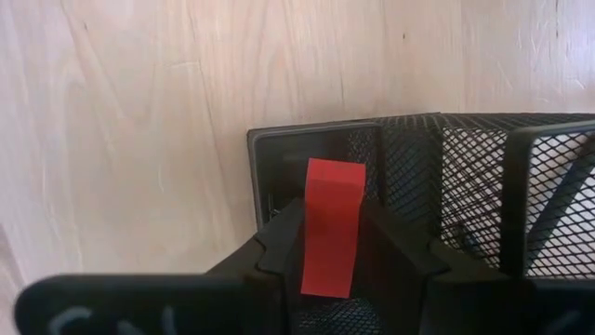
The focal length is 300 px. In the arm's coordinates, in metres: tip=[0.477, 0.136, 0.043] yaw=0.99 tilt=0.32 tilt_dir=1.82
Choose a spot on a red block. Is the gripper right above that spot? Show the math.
Red block: at (323, 240)
Going straight down, the gripper lands at: (326, 218)
Error right in the picture ≈ -0.003 m
Error up in the picture ≈ -0.006 m
Picture right, in the arm's axes = (cos(yaw), sin(yaw)) = (cos(0.99), sin(0.99)) = (0.549, 0.836)
Picture up, in the arm's axes = (-sin(yaw), cos(yaw)) = (-0.836, 0.549)
Move = error right * picture right + error up * picture up = -0.003 * (0.549, 0.836) + (-0.006) * (-0.836, 0.549) = (0.003, -0.006) m
Target = tip + move = (0.477, 0.136) + (0.003, -0.006) = (0.480, 0.130) m
Length of the move = sqrt(0.003^2 + (-0.006)^2) = 0.007 m
Lined up (within 0.02 m)? 0.007 < 0.02, so yes
